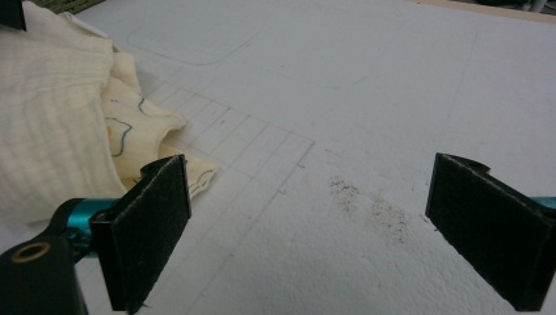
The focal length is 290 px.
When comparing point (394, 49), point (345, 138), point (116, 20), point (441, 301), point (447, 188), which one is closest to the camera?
point (447, 188)

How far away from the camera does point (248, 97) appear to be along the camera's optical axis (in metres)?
0.243

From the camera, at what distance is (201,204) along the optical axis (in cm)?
17.7

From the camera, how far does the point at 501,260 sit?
0.228ft

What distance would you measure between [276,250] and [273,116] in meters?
0.109

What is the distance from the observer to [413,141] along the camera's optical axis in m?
0.198

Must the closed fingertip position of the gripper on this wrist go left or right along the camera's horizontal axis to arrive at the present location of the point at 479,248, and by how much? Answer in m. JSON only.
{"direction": "right", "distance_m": 0.046}

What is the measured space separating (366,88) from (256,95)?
9.3 centimetres

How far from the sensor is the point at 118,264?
0.061m

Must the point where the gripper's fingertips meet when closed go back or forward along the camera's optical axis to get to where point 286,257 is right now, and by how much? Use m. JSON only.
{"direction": "forward", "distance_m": 0.039}

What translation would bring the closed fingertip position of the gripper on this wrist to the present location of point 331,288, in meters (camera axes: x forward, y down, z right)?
(0.028, 0.056, 0.018)

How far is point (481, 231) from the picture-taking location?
75 mm

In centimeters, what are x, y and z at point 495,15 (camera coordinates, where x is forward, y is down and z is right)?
(30.7, -15.5, 23.7)

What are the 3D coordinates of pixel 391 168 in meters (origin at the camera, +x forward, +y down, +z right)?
(0.185, 0.007, 0.074)

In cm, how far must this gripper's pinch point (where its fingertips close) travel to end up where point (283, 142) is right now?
9.6

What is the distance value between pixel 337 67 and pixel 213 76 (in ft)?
0.382

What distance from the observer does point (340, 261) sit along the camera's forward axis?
148 mm

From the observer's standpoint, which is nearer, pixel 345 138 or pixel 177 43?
pixel 345 138

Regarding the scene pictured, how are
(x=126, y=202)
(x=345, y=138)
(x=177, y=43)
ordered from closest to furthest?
1. (x=126, y=202)
2. (x=345, y=138)
3. (x=177, y=43)

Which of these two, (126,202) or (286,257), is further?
(286,257)

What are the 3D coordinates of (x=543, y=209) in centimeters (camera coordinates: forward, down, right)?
(6.2, 1.1, 5.9)

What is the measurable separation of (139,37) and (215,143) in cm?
21.3

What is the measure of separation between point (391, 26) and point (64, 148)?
1.027 feet

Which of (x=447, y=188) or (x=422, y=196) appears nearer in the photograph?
(x=447, y=188)

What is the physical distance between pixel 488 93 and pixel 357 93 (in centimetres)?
10.3

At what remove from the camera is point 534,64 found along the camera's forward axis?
245 millimetres

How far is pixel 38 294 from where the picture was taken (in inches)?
1.79
